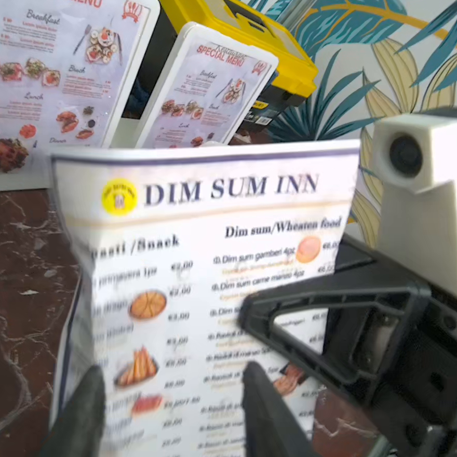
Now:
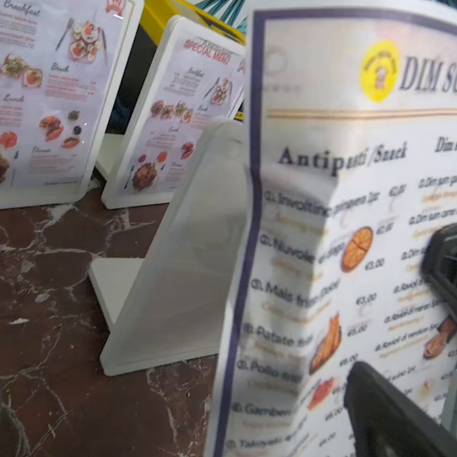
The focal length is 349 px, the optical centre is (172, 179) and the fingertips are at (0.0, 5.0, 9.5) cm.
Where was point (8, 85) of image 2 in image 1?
[28, 85]
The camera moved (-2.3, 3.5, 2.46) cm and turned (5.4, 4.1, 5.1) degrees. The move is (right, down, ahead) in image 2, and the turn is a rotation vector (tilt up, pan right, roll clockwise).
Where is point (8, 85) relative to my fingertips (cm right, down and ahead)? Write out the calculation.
Match in image 1: (28, 85)
Lens distortion: small
Corrected for the turn = (28, 85) rotated by (-5.4, -4.1, -5.1) degrees = (-6, 131)
Disparity in y = 131 − 85 = 46 px
Pixels from centre = 131 − 179 = -48 px
Depth = (focal length × move down − pixels from centre × move ahead) / disparity = (349 × 3.5 − (-48) × 2.46) / 46 = (1221.5 − (-118.08)) / 46 = 1339.58 / 46 = 29.1 cm
Right of the camera ≈ -13.7 cm
Down from the camera ≈ -7.3 cm
Offset = (right, down, depth) − fingertips = (-13.7, -7.3, 29.1) − (0.0, 5.0, 9.5) = (-13.7, -12.3, 19.6) cm
Would the fingertips close on that exact spot? no
